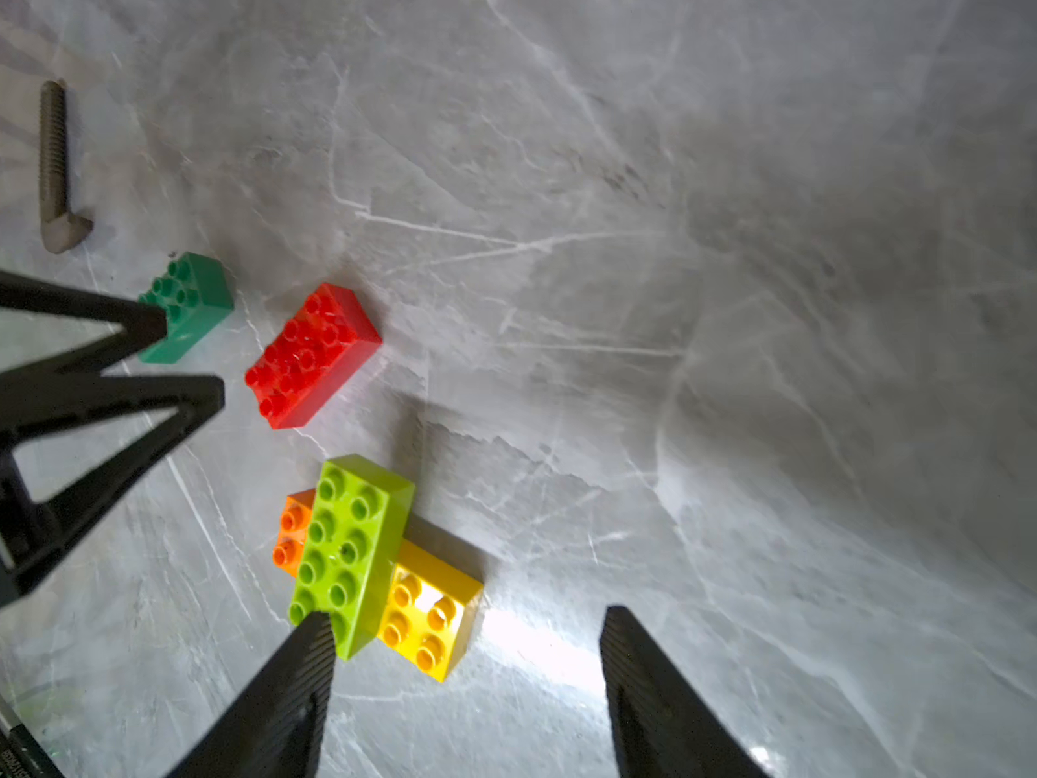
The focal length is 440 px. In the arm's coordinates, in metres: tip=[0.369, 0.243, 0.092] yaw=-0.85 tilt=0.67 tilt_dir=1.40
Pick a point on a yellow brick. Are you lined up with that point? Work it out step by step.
Yellow brick: at (434, 595)
Going straight down, the gripper lands at: (551, 537)
Offset right in the image ≈ -0.041 m
Offset up in the image ≈ -0.021 m
Image right, in the arm's axes = (cos(yaw), sin(yaw)) = (cos(-0.85), sin(-0.85)) = (0.660, -0.751)
Image up, in the arm's axes = (-sin(yaw), cos(yaw)) = (0.751, 0.660)
Move = offset right × image right + offset up × image up = -0.041 × (0.660, -0.751) + (-0.021) × (0.751, 0.660) = (-0.043, 0.017) m
Goal = tip + move = (0.369, 0.243) + (-0.043, 0.017) = (0.326, 0.260) m
Distance to move = √((-0.043)² + 0.017²) = 0.046 m
Lined up (within 0.02 m)? 0.046 ≥ 0.02, so no
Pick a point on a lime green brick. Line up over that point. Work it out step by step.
Lime green brick: at (361, 509)
Going straight down, the gripper lands at: (551, 537)
Offset right in the image ≈ -0.060 m
Offset up in the image ≈ 0.012 m
Image right, in the arm's axes = (cos(yaw), sin(yaw)) = (cos(-0.85), sin(-0.85)) = (0.660, -0.751)
Image up, in the arm's axes = (-sin(yaw), cos(yaw)) = (0.751, 0.660)
Move = offset right × image right + offset up × image up = -0.060 × (0.660, -0.751) + 0.012 × (0.751, 0.660) = (-0.031, 0.053) m
Goal = tip + move = (0.369, 0.243) + (-0.031, 0.053) = (0.338, 0.296) m
Distance to move = √((-0.031)² + 0.053²) = 0.061 m
Already lined up (within 0.02 m)? 0.061 ≥ 0.02, so no
